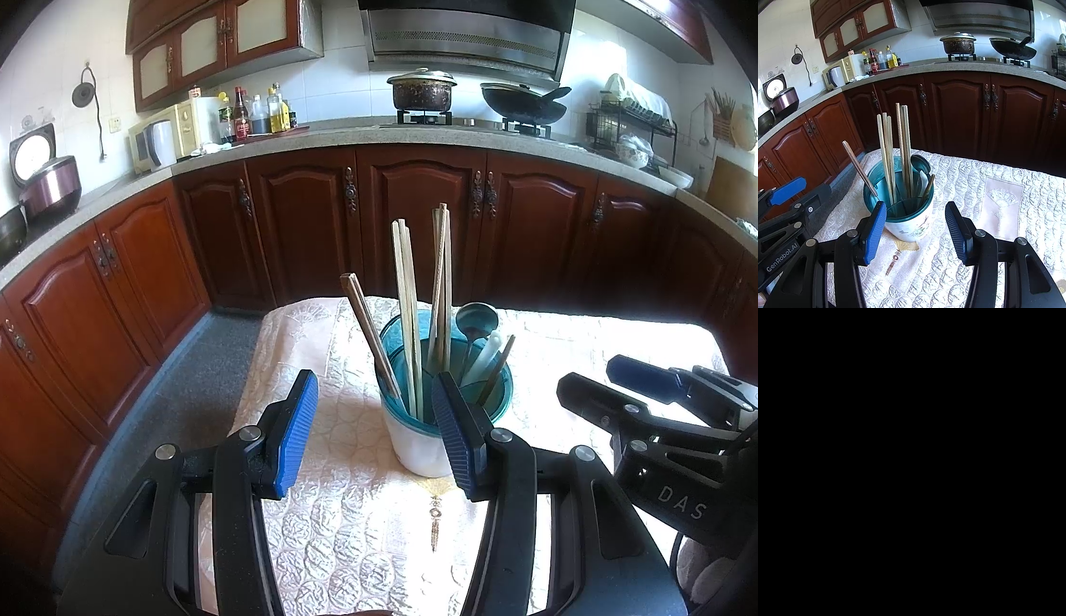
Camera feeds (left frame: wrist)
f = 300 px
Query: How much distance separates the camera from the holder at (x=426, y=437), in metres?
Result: 0.205 m
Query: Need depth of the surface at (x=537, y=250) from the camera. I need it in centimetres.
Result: 88.9 cm
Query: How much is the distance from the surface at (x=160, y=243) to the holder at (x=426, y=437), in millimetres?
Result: 1201 mm
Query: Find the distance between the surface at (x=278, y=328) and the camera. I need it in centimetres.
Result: 42.9 cm
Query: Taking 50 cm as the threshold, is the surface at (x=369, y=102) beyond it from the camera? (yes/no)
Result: yes
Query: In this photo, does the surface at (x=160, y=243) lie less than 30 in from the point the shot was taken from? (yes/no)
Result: no
